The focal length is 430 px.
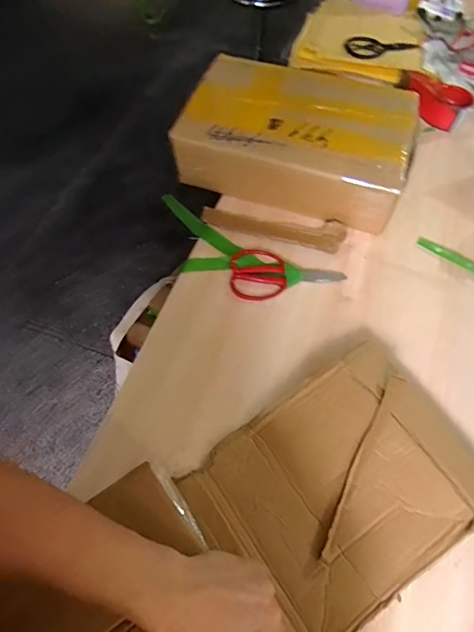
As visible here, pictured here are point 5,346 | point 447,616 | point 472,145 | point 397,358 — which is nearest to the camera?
point 447,616

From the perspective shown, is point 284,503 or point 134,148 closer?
point 284,503

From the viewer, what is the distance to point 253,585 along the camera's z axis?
36.0 centimetres

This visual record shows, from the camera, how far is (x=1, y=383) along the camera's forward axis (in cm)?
138.4

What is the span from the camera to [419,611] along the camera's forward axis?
1.589ft

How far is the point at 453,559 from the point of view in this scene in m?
0.51

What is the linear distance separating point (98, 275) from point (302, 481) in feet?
4.33

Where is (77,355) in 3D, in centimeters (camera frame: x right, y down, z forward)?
(-54.7, 13.5, 147.2)

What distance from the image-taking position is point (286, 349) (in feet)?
2.10

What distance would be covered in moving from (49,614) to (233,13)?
2072mm

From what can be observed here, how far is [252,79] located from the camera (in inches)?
31.92

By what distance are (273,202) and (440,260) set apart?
1.001 feet

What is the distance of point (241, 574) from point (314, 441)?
0.23 meters

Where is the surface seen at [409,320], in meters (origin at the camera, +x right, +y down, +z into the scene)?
(0.270, 0.007, 0.673)

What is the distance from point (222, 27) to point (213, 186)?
1.46m

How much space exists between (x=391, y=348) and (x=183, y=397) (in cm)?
31.7

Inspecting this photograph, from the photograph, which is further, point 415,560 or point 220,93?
point 220,93

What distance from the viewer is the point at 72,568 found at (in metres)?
0.30

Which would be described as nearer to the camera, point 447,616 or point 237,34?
point 447,616

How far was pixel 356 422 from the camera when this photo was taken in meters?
0.56

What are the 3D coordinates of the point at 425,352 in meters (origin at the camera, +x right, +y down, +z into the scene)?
(0.285, 0.055, 0.648)

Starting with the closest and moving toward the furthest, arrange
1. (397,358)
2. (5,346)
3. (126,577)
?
(126,577), (397,358), (5,346)

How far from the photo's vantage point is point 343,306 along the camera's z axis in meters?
0.68
